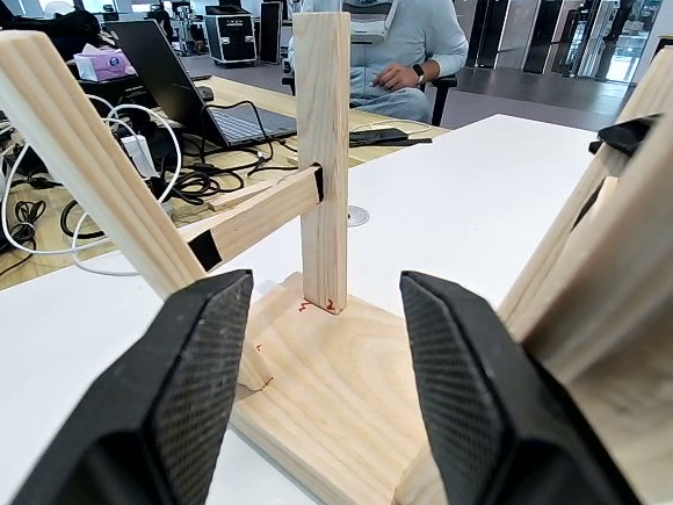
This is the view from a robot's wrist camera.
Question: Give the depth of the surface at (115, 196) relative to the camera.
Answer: It's about 12.9 cm away.

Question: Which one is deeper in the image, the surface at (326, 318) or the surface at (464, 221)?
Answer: The more distant is the surface at (464, 221).

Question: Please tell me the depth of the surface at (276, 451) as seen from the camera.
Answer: Around 21.3 cm.

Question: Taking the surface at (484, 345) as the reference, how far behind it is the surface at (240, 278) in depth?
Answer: Just about 3.0 cm.

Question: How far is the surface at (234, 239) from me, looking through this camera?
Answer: 19.2 cm, roughly.

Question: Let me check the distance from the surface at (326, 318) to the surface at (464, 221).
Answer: The distance is about 28.9 cm.

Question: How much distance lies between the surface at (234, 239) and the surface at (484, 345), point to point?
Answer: 15.5 cm

